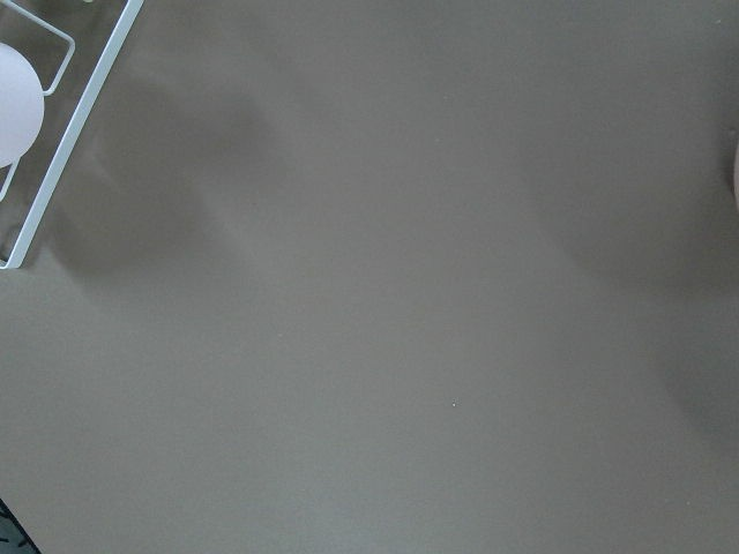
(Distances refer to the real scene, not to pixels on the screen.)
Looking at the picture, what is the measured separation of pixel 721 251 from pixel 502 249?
153mm

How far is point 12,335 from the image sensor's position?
0.40 m

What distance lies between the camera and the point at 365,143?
382 millimetres

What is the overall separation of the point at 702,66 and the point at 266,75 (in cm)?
30.5

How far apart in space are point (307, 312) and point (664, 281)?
10.05 inches

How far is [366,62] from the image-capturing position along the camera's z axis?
37.9 cm

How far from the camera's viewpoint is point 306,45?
0.38 metres

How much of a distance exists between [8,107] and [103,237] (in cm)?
12.0

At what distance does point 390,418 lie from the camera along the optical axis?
1.290 feet

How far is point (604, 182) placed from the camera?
37.8cm

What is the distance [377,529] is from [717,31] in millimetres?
429

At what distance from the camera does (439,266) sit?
385 millimetres

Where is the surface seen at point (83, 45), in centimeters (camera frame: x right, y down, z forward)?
(-20.6, -16.9, 38.5)

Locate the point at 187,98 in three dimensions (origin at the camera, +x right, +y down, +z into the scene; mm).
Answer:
(-131, -130, 385)

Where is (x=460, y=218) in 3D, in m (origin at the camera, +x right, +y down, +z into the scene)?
(0.064, -0.044, 0.383)

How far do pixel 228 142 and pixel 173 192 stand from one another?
0.05 meters

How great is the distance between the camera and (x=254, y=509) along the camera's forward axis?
401 mm

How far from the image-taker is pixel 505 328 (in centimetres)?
38.7
